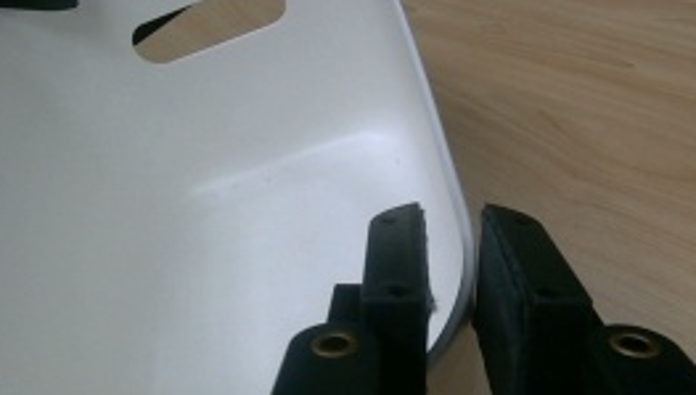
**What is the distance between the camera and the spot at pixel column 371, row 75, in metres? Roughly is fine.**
0.30

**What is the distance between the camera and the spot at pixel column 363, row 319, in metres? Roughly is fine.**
0.08

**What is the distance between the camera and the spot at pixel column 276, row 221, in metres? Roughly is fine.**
0.31

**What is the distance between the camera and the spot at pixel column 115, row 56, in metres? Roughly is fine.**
0.30

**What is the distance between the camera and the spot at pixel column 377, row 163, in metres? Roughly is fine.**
0.31

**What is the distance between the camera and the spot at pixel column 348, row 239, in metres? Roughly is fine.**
0.28

